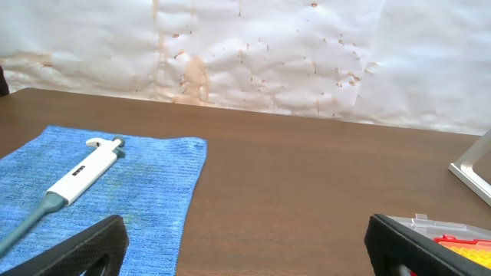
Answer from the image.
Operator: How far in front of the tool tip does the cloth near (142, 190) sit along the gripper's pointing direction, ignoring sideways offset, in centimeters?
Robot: approximately 19.3 cm
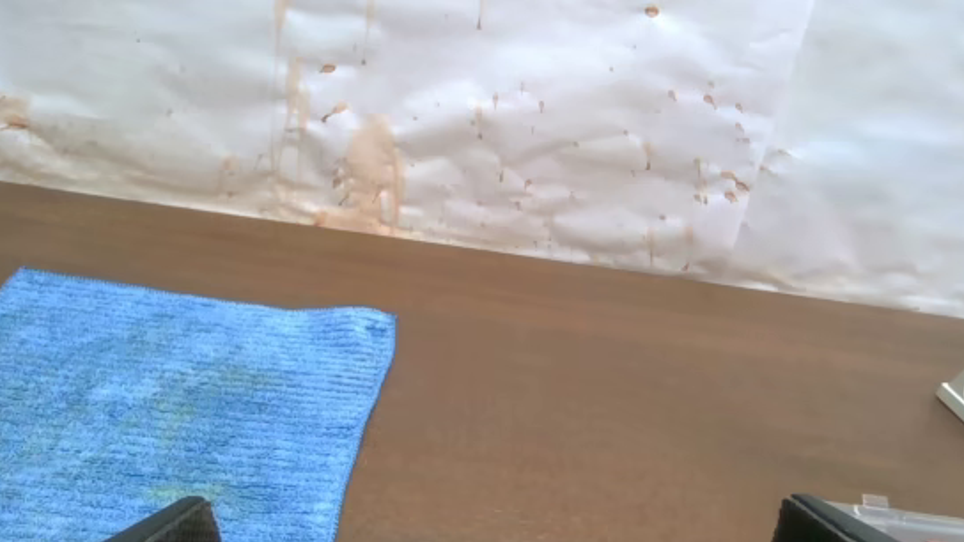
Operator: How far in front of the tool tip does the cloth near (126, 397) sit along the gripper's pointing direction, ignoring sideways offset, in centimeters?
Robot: approximately 20.1 cm
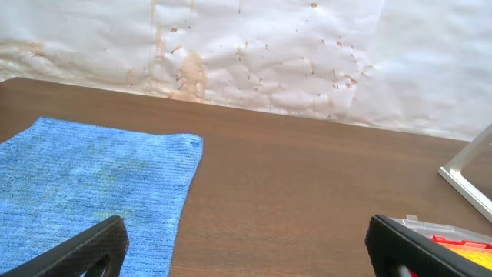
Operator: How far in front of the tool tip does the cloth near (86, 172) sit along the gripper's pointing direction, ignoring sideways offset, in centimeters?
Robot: approximately 20.2 cm
